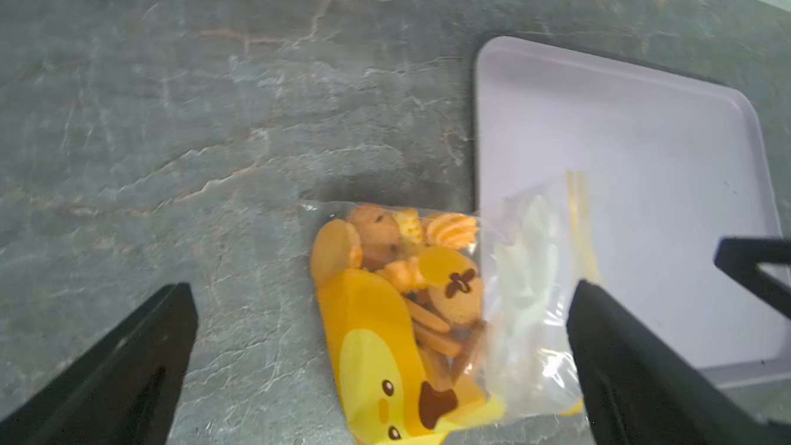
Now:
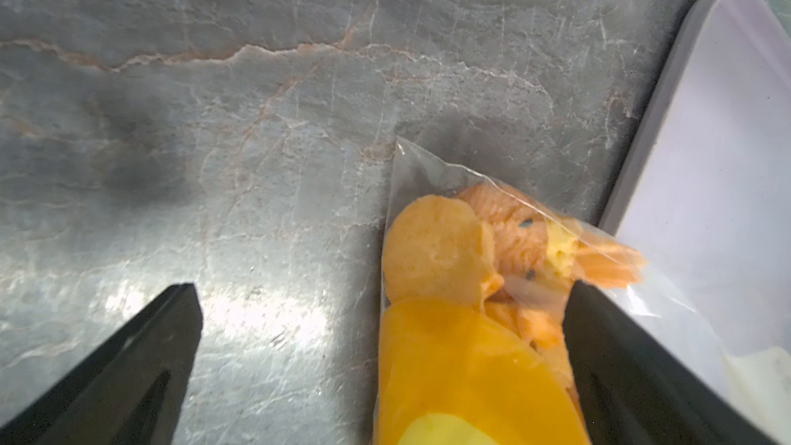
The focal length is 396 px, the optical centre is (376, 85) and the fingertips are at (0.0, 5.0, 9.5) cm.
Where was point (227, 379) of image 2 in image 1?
[242, 367]
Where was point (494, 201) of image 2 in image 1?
[361, 214]
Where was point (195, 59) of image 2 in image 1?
[187, 195]
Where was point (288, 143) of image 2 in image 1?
[241, 222]
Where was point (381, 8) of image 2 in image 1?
[270, 141]
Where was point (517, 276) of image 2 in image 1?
[386, 251]
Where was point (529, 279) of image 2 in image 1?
[394, 250]
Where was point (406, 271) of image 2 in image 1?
[323, 271]
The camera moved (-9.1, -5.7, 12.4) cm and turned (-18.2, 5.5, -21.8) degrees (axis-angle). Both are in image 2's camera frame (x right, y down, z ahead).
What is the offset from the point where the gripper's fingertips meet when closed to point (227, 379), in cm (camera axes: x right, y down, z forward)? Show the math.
In image 1: (242, 367)
Lens distortion: small
Corrected for the turn = (242, 367) rotated by (18.2, -5.5, 21.8) degrees = (154, 152)
Disparity in y = 152 − 379 = -227 px
Pixels from centre = 152 − 85 = 67 px
Depth = (focal length × move down − pixels from centre × move ahead) / disparity = (396 × (-5.7) − 67 × 12.4) / (-227) = (-2257.2 − 830.8) / (-227) = -3088 / (-227) = 13.6 cm
Right of the camera ≈ -5.2 cm
Down from the camera ≈ 9.5 cm
Offset = (right, down, depth) − fingertips = (-5.2, 9.5, 13.6) − (0.0, 5.0, 9.5) = (-5.2, 4.5, 4.1) cm
Between the fingers? no
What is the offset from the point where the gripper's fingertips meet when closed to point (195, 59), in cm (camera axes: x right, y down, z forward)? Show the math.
In image 1: (187, 195)
Lens distortion: small, but non-square pixels can throw off triangulation
Depth by eye ≈ 10.8 cm
Right of the camera = (x − centre x) × depth / focal length = (195 − 376) × 10.8 / 396 = -4.9 cm
Down from the camera = (y − centre y) × depth / focal length = (59 − 85) × 10.8 / 396 = -0.7 cm
Offset = (right, down, depth) − fingertips = (-4.9, -0.7, 10.8) − (0.0, 5.0, 9.5) = (-4.9, -5.7, 1.3) cm
Between the fingers? no
